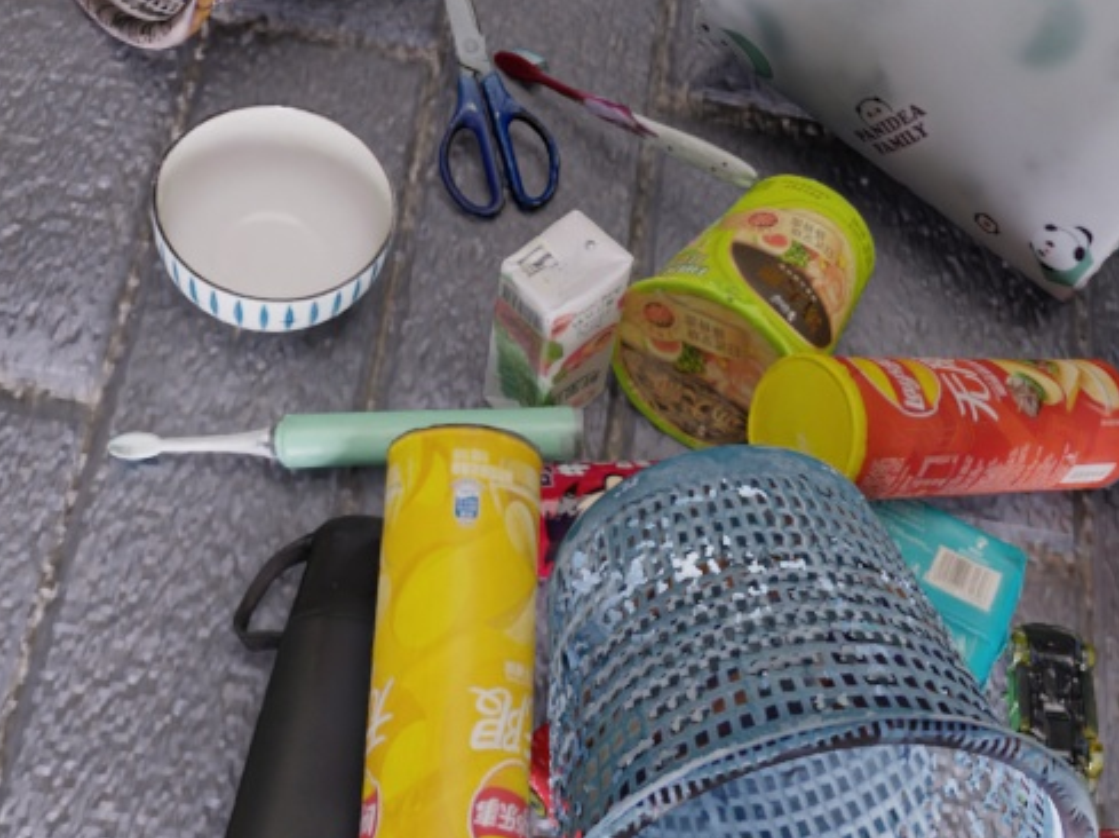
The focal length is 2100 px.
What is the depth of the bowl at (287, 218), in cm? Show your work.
Endpoints: (150, 218), (395, 218)
Physical size: about 12.1 cm
Size in pixels = 395 - 150 = 245 px
Distance = focal length * physical size / size in pixels = 2100 * 12.1 / 245 = 103.7 cm
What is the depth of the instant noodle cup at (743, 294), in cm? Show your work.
Endpoints: (846, 199), (637, 412)
Physical size: about 15.2 cm
Size in pixels = sqrt((846 - 637)^2 + (412 - 199)^2) = 298 px
Distance = focal length * physical size / size in pixels = 2100 * 15.2 / 298 = 107.1 cm
